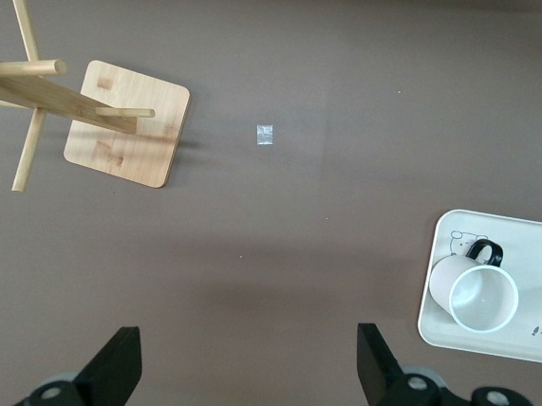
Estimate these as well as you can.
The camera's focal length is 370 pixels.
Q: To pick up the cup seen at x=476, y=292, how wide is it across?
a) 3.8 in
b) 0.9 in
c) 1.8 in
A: a)
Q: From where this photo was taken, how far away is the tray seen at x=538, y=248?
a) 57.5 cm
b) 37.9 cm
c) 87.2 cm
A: a)
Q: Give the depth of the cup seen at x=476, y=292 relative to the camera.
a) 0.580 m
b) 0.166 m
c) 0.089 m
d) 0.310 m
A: a)
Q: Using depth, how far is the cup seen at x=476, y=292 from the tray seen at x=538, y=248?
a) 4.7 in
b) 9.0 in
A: a)
